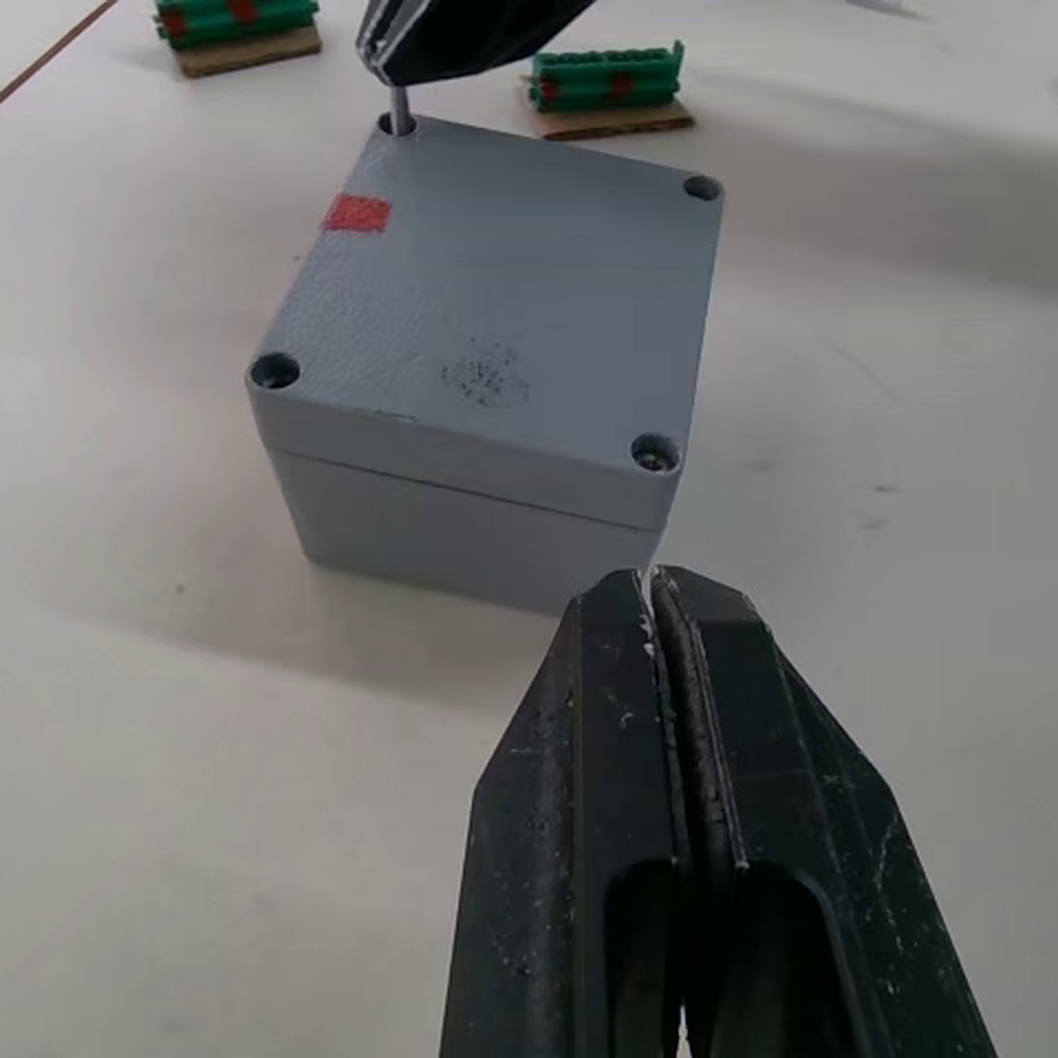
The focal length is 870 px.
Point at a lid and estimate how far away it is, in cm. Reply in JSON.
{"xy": [497, 285], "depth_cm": 15.3}
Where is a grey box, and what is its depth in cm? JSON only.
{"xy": [457, 519], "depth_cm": 15.5}
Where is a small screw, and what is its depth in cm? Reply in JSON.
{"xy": [397, 102], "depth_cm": 16.8}
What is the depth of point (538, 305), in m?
0.15
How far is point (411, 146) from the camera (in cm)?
17.1
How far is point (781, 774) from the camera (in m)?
0.06
